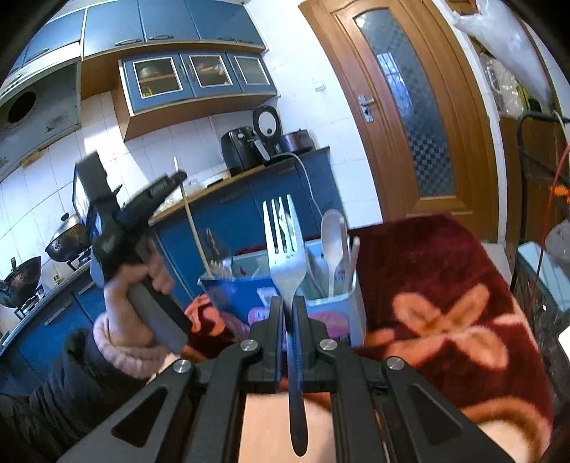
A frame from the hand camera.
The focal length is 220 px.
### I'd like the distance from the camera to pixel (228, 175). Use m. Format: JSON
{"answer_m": 1.171}

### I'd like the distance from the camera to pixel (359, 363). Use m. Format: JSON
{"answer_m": 0.067}

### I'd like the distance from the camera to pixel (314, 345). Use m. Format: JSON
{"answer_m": 0.081}

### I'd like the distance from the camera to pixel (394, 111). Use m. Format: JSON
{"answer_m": 0.996}

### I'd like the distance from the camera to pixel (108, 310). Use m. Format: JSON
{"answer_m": 0.155}

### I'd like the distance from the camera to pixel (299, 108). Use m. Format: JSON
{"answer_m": 1.372}

